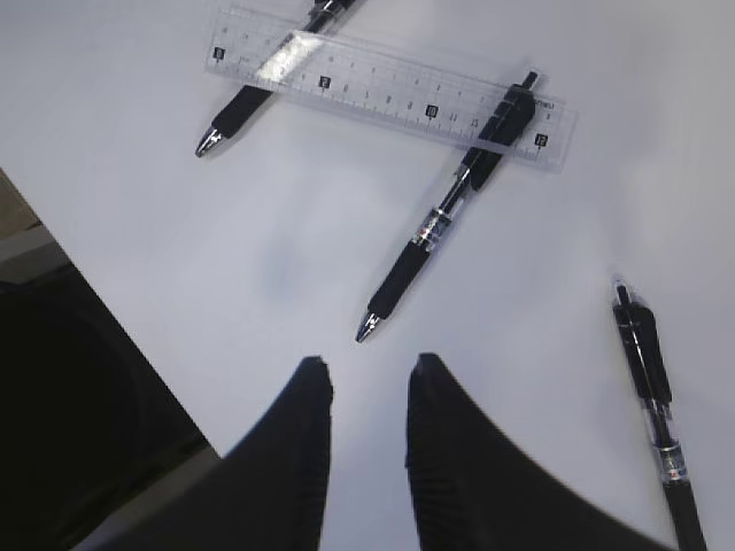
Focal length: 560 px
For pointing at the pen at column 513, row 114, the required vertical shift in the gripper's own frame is up.
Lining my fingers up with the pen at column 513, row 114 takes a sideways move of 7.1 cm right.
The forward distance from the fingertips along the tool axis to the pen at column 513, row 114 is 15.9 cm.
